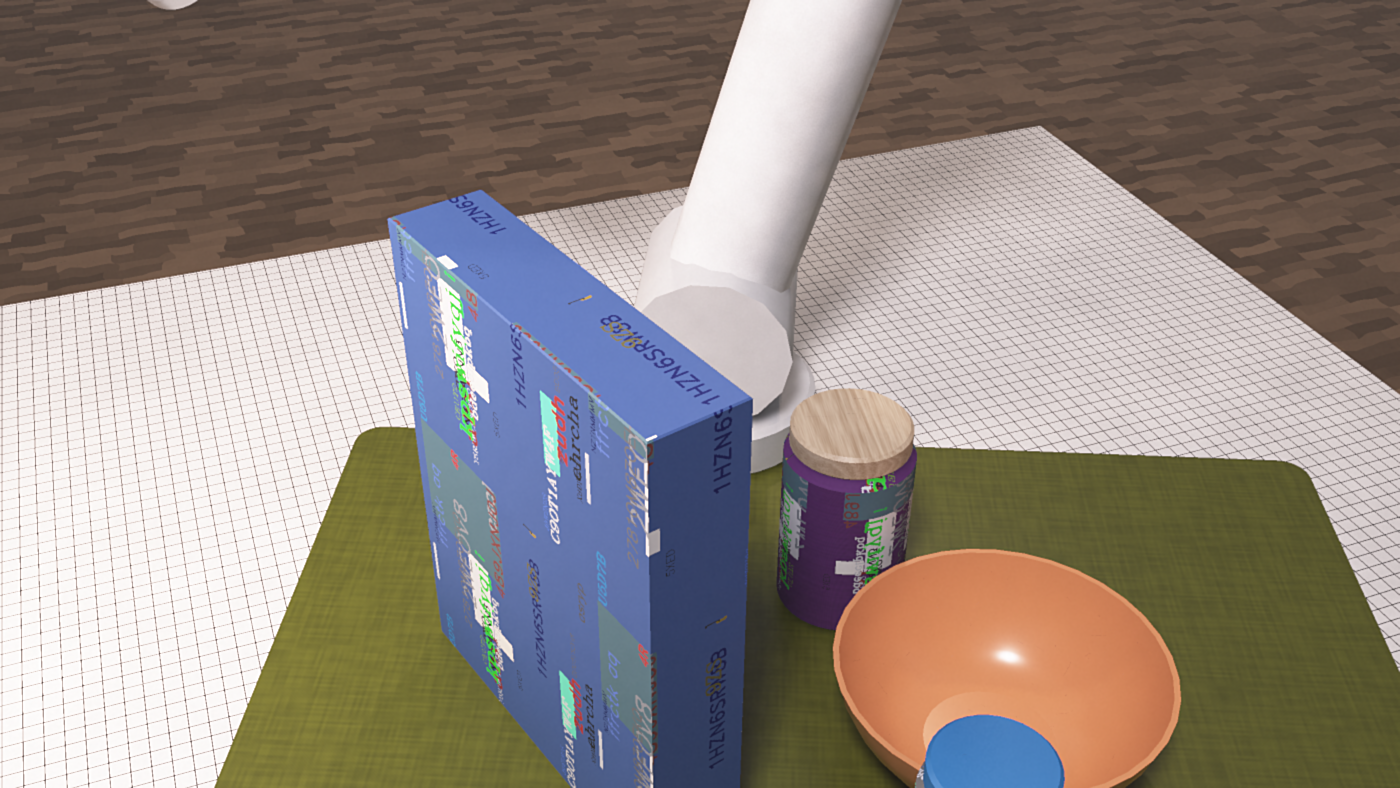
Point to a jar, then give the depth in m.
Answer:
(842, 500), 0.783 m

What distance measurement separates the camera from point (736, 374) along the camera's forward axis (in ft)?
3.020

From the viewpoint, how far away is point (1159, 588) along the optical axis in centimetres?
87.7

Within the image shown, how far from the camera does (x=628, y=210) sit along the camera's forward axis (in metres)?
1.260

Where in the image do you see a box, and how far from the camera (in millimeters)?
[577, 501], 618 millimeters

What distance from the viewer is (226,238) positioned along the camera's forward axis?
9.725 ft

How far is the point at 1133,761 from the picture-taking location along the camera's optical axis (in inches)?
28.52

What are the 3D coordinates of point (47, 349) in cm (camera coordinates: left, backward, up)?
(48.2, -107.9, 3.3)

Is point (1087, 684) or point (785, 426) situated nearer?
point (1087, 684)

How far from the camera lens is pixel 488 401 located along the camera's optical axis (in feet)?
2.171

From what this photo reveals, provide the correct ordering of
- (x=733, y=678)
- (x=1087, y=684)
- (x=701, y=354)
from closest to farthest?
1. (x=733, y=678)
2. (x=1087, y=684)
3. (x=701, y=354)

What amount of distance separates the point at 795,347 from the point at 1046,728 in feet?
1.281

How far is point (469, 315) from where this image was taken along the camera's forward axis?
64.5 centimetres

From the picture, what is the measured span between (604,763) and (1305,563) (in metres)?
0.467

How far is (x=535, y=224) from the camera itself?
48.77 inches

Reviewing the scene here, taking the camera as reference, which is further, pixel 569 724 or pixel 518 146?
pixel 518 146

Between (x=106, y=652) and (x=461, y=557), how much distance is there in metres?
0.227

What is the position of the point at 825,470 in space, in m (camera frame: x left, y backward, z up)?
(-0.067, -0.779, -0.041)

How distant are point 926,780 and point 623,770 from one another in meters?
0.148
